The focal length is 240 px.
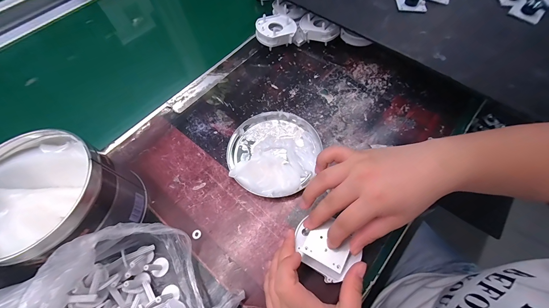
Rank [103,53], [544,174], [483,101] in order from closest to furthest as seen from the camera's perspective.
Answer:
1. [544,174]
2. [483,101]
3. [103,53]

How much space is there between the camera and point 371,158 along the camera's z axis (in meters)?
0.216

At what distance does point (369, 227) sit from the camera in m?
0.223

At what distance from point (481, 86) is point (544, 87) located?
3.90 inches

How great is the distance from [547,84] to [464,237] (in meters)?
0.596

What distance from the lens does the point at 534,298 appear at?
195 mm

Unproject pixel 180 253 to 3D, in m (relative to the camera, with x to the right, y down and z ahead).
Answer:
(-0.107, 0.113, 0.267)

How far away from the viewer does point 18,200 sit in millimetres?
247

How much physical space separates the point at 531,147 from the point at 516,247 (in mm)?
665

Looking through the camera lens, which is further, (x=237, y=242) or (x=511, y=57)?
(x=511, y=57)

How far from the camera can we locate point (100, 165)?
240 millimetres

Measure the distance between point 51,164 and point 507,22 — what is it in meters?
0.676

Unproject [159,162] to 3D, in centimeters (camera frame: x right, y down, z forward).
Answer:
(-16.4, 1.2, 33.6)

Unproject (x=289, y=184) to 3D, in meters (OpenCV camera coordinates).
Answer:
(0.019, 0.038, 0.295)

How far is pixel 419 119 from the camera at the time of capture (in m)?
0.348

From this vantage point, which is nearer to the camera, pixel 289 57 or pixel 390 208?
pixel 390 208

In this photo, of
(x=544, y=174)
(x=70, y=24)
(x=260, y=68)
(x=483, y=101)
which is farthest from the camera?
(x=70, y=24)

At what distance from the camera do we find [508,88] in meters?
0.309

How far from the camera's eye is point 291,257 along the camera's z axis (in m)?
0.214

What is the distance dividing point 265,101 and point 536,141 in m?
0.315

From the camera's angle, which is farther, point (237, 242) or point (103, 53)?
point (103, 53)

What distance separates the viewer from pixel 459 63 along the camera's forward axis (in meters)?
0.323

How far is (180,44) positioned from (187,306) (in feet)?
2.862
